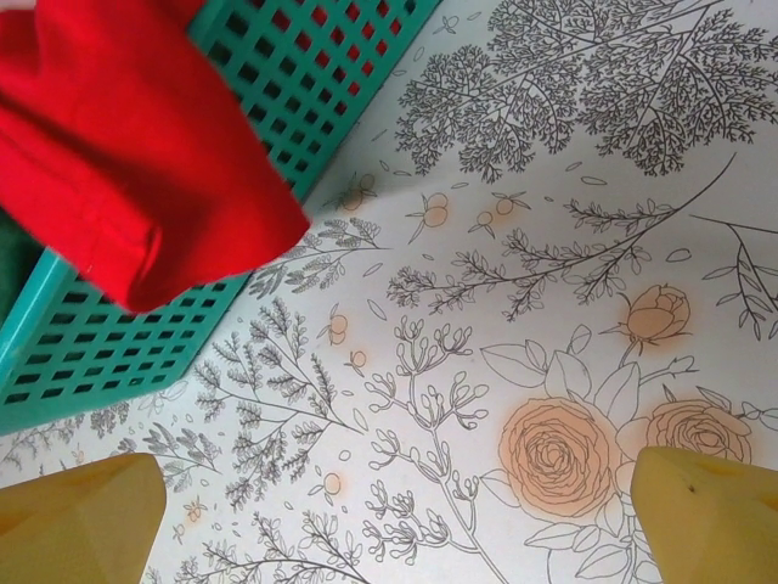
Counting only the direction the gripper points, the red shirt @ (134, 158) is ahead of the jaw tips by 6 centimeters.
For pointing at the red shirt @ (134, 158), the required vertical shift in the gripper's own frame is up.
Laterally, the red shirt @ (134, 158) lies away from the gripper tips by 7 centimeters left.
